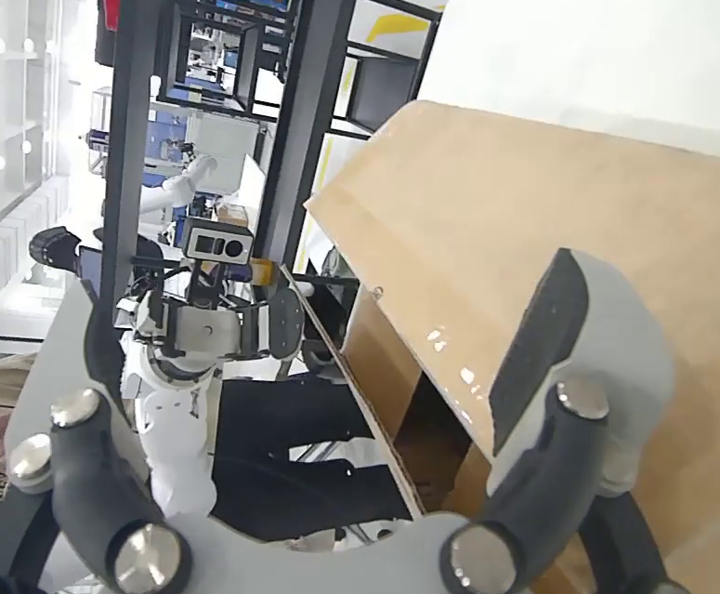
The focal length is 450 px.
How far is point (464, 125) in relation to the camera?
0.270 meters

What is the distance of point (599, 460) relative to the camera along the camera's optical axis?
0.074 meters

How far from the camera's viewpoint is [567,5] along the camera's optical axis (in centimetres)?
40.5

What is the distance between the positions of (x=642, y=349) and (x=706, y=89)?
31.8 cm

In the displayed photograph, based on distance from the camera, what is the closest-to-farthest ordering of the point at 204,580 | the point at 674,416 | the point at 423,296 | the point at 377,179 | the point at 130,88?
the point at 204,580, the point at 674,416, the point at 423,296, the point at 377,179, the point at 130,88

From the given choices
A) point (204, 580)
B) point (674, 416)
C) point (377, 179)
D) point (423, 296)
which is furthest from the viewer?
point (377, 179)

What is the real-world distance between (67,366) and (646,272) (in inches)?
6.84

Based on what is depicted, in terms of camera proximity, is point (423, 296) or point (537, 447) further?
point (423, 296)

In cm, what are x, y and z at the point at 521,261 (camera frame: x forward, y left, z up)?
(20.4, -7.1, 1.4)

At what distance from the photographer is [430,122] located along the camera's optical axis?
303mm

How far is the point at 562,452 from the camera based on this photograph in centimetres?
7.3

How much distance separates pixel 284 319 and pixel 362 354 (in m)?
0.070

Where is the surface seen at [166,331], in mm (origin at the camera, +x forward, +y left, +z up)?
(359, 154, -31)

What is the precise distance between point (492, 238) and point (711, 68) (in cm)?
22.8

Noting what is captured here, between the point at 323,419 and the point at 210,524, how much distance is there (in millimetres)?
866

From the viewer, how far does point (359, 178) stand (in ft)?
1.192

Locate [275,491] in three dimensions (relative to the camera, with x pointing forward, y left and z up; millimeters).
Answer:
(837, 151, -343)

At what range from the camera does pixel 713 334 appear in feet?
0.460

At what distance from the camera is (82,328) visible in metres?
0.093

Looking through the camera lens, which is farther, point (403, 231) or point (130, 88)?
point (130, 88)

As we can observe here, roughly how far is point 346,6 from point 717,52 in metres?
0.530

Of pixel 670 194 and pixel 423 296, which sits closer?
pixel 670 194

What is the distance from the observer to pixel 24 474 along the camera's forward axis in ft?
0.244
